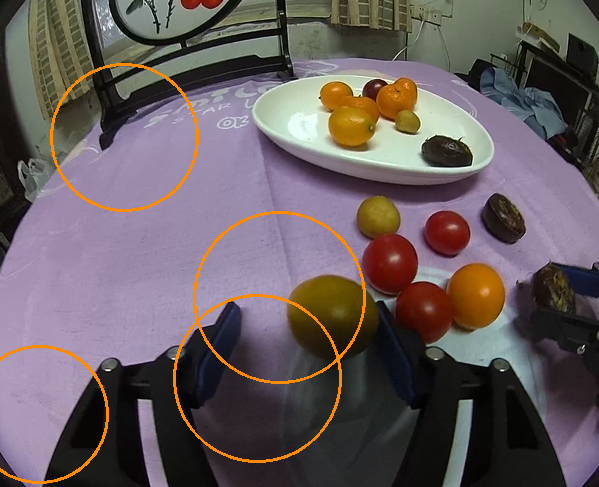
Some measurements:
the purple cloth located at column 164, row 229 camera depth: 16.2 cm
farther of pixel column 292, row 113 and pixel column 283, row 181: pixel column 292, row 113
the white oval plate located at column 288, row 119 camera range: 24.3 cm
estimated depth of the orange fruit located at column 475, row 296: 9.1 cm
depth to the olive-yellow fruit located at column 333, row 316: 9.0 cm
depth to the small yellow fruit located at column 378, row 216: 13.4 cm
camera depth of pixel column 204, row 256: 14.5 cm
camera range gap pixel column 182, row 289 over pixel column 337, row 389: 3.4 cm
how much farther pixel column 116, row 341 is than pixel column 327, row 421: 2.1 cm
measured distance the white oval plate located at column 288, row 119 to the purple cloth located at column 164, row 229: 17.2 cm
